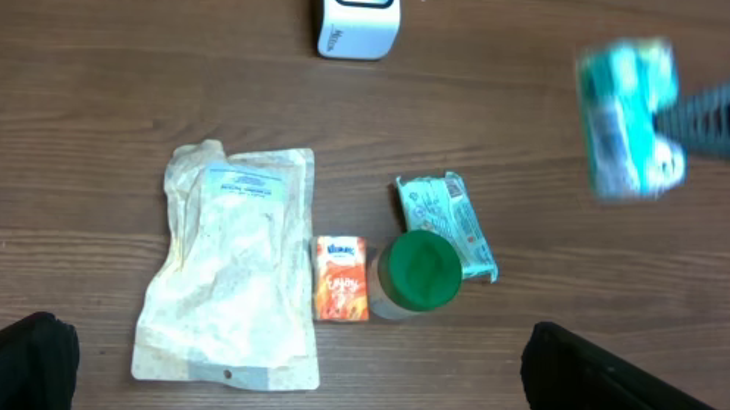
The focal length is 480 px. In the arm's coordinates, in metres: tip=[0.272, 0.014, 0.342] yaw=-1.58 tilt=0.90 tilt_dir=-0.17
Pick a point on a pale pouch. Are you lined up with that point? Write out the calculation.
Pale pouch: at (226, 319)
Where the gripper would land if lowered straight down: (211, 378)
Error right in the image ≈ 0.009 m
Error up in the image ≈ 0.047 m
Image right, in the arm's axes = (cos(yaw), sin(yaw)) = (cos(-1.58), sin(-1.58)) = (-0.009, -1.000)
Image up, in the arm's axes = (-sin(yaw), cos(yaw)) = (1.000, -0.009)
Move = error right × image right + error up × image up = 0.009 × (-0.009, -1.000) + 0.047 × (1.000, -0.009) = (0.047, -0.009) m
New position = tip + move = (0.272, 0.014) + (0.047, -0.009) = (0.319, 0.005) m
Length of the move = √(0.047² + (-0.009)²) = 0.048 m
Lined up (within 0.02 m)? 0.048 ≥ 0.02, so no
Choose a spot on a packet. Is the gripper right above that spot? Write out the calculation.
Packet: at (341, 296)
Where the gripper would land if lowered straight down: (211, 378)
Error right in the image ≈ 0.110 m
Error up in the image ≈ 0.071 m
Image right, in the arm's axes = (cos(yaw), sin(yaw)) = (cos(-1.58), sin(-1.58)) = (-0.009, -1.000)
Image up, in the arm's axes = (-sin(yaw), cos(yaw)) = (1.000, -0.009)
Move = error right × image right + error up × image up = 0.110 × (-0.009, -1.000) + 0.071 × (1.000, -0.009) = (0.070, -0.111) m
New position = tip + move = (0.272, 0.014) + (0.070, -0.111) = (0.342, -0.097) m
Length of the move = √(0.070² + (-0.111)²) = 0.131 m
Lined up (within 0.02 m)? 0.131 ≥ 0.02, so no
